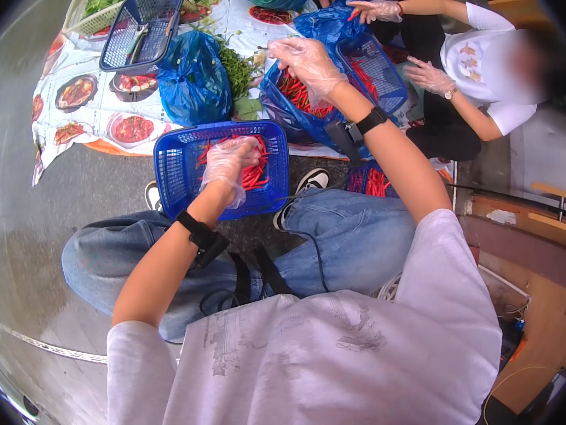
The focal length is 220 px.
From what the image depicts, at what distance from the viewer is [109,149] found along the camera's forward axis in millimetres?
555

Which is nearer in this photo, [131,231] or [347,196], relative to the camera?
[131,231]

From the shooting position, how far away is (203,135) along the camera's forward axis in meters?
0.571

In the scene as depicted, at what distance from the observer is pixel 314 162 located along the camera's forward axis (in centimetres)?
81.2

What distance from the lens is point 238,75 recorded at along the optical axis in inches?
24.74

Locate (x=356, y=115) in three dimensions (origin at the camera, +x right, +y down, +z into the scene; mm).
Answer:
(111, -144, 290)

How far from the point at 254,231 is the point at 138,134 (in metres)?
0.553

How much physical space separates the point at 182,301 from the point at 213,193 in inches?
8.03

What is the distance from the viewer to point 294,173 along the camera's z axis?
79.0 cm

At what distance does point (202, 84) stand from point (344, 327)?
67.7 centimetres

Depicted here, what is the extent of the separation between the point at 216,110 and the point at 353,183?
0.599m

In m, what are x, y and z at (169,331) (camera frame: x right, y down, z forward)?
(-0.211, 0.223, 0.321)

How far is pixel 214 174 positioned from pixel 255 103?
1.478 feet

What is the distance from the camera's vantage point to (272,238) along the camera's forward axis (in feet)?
2.686

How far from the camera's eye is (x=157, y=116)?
60.5 centimetres

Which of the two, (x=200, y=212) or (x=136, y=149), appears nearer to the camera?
(x=200, y=212)

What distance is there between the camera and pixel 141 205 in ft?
2.114

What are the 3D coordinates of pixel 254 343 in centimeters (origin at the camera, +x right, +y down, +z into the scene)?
(-3.8, 17.8, 25.7)

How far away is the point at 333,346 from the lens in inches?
8.40

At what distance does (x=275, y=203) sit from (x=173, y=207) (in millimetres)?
278
